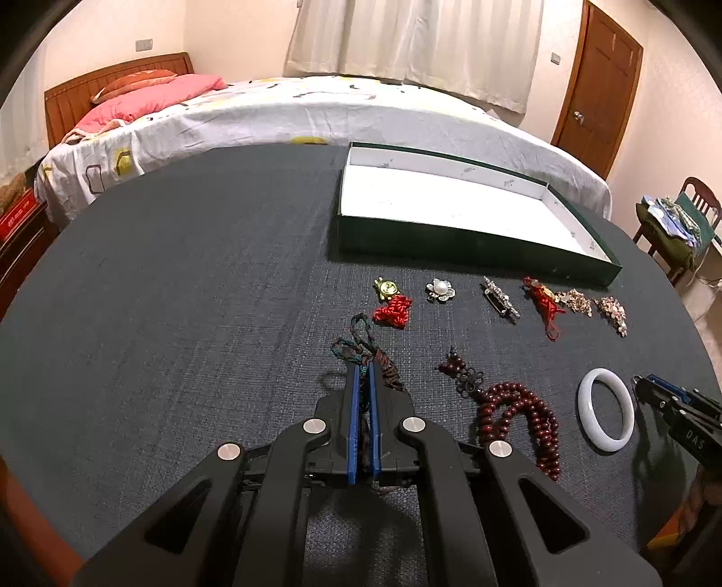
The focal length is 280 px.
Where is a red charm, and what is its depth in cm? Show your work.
Position in the image: (395, 312)
Opposite edges: (388, 323), (398, 293)
Apparent size = sqrt((398 - 388)^2 + (323 - 293)^2) = 32 px
Actual size: about 2.1 cm
Depth = focal length * actual size / apparent size = 280 * 2.1 / 32 = 18.4 cm
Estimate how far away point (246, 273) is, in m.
0.194
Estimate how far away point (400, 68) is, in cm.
128.8
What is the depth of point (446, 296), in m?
0.194
